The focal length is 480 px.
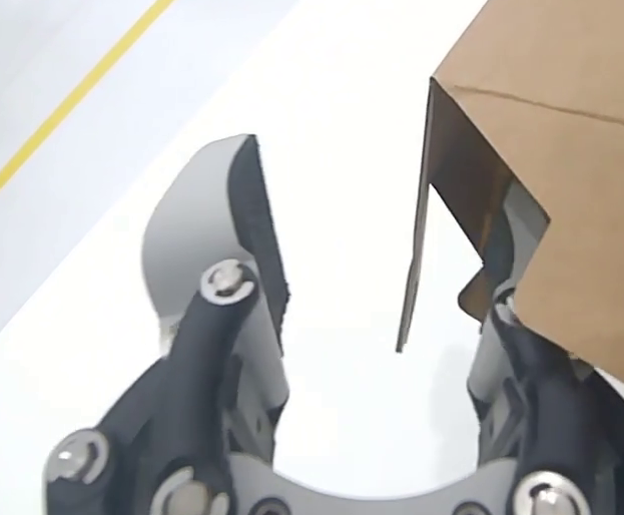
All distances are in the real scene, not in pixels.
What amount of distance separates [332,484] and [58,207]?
1.779m

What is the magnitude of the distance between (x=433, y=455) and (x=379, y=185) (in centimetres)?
19.3

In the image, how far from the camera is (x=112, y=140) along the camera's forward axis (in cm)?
176.3

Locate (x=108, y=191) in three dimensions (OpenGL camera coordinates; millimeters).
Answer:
(-693, 226, -1697)

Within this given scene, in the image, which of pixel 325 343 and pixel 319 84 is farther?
pixel 319 84

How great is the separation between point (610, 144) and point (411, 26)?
0.381 meters

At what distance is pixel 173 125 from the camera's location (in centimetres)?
161.3

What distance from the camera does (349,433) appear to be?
1.098 ft

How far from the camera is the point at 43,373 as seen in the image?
50.6cm

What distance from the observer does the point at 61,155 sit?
74.92 inches

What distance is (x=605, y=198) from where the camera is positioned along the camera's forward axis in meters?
0.070

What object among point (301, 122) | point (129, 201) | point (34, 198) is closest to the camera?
point (301, 122)

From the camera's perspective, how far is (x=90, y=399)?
1.520 feet

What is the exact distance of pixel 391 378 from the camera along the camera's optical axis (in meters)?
0.330

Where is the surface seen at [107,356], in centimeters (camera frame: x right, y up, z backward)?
(-18.5, -8.8, -47.0)

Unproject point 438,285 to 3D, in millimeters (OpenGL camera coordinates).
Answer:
(87, -19, -330)

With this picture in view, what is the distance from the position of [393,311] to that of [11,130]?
235.8cm

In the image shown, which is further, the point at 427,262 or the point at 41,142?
the point at 41,142

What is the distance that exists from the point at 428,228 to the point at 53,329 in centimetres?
39.4

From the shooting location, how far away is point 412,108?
1.240 ft

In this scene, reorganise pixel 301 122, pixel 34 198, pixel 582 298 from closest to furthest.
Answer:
pixel 582 298, pixel 301 122, pixel 34 198

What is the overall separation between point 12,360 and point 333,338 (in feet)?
1.208

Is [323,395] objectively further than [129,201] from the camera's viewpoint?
No
